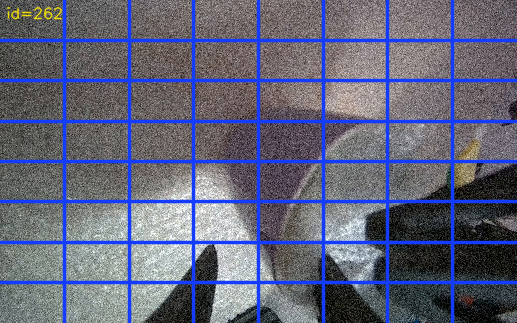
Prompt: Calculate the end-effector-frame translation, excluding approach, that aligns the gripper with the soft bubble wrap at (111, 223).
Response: 9.4 cm left, 0.0 cm up

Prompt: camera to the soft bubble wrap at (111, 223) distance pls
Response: around 11.5 cm

